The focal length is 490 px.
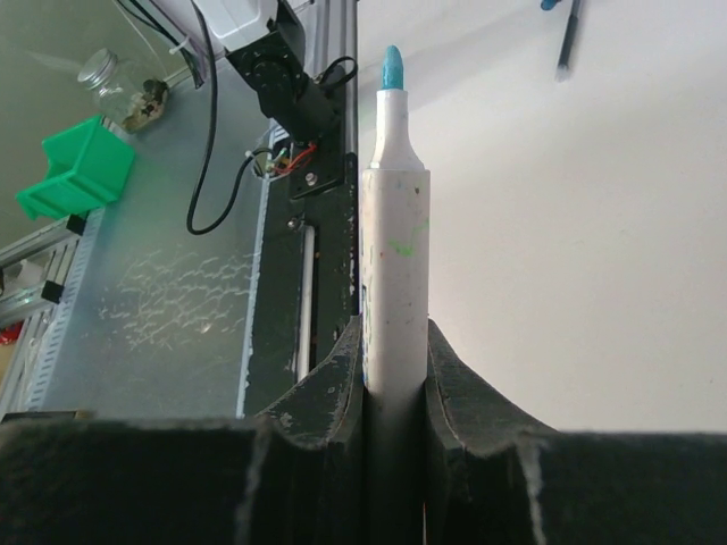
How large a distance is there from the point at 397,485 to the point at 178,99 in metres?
0.896

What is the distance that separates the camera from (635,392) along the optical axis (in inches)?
11.84

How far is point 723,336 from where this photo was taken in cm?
28.8

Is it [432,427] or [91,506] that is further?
[432,427]

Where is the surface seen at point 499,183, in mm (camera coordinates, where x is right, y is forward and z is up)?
(122, 431, 80)

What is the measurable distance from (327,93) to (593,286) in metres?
0.416

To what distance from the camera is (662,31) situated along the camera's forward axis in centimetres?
41.2

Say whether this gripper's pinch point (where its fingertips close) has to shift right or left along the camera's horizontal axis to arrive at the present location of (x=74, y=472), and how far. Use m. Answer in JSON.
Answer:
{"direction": "left", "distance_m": 0.029}

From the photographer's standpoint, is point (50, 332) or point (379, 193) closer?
point (379, 193)

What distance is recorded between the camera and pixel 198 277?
23.42 inches

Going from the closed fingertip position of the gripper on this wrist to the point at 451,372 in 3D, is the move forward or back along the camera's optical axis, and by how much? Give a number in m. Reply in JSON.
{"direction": "back", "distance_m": 0.051}

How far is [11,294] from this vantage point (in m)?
0.801

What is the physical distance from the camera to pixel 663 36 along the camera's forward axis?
0.408 m

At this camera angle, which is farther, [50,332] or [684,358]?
[50,332]

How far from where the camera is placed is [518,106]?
46.1cm

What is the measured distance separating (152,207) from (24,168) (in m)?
0.588

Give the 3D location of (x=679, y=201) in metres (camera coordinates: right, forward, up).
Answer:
(0.231, 0.339, 0.052)

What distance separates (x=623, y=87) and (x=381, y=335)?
426mm

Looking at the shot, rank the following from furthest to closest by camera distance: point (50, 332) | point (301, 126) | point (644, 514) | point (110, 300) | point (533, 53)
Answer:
1. point (50, 332)
2. point (110, 300)
3. point (301, 126)
4. point (533, 53)
5. point (644, 514)

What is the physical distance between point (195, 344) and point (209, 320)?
0.094 ft

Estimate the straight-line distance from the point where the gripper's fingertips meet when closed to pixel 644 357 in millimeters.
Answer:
239

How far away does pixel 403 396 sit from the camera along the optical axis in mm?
88

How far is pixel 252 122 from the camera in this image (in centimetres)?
69.4

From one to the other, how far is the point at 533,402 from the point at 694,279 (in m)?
0.136

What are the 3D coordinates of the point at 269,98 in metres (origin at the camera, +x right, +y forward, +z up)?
(-0.096, 0.515, 0.181)

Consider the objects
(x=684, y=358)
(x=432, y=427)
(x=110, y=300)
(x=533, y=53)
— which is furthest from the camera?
(x=110, y=300)

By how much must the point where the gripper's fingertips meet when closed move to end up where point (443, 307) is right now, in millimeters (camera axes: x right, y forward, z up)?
(57, 256, -12)
